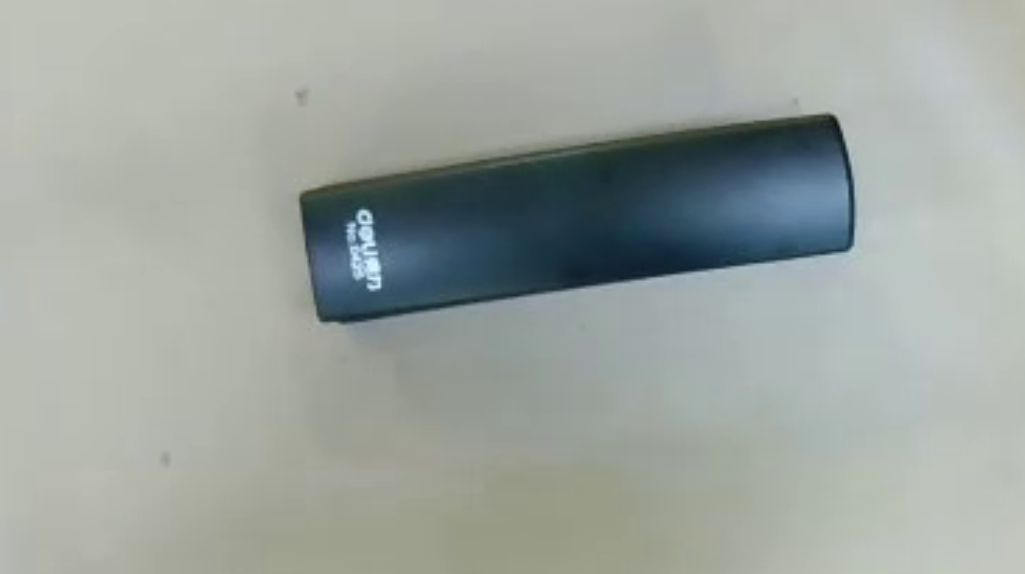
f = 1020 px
Prompt: how wide the black stapler is?
Response: 3 cm

Prompt: Let me know the length of the black stapler.
Response: 11 cm

Prompt: Distance of the black stapler from the lens?
Response: 19 cm

